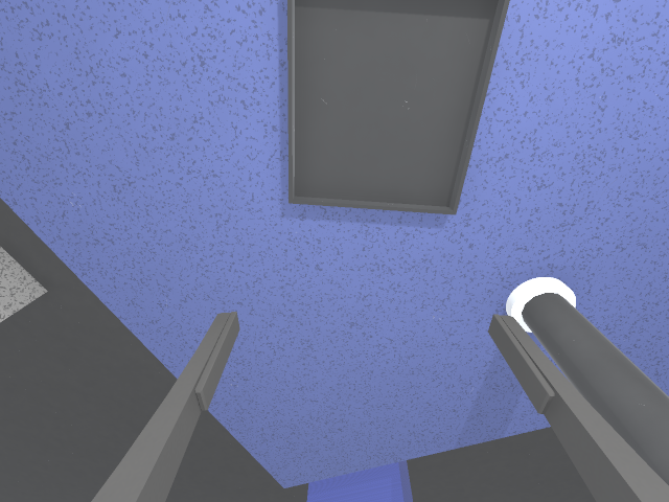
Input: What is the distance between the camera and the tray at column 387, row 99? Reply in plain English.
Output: 35 cm, roughly.
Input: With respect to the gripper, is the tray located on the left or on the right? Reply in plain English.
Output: Hmm, right.
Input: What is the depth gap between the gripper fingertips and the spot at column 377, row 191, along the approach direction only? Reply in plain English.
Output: 31 cm or so.
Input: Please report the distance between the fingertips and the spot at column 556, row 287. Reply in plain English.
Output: My estimate: 45 cm.
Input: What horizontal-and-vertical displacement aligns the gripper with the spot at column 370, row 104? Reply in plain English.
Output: The offset is 3 cm to the right and 5 cm up.
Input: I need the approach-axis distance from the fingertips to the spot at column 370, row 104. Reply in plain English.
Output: 31 cm along the approach axis.
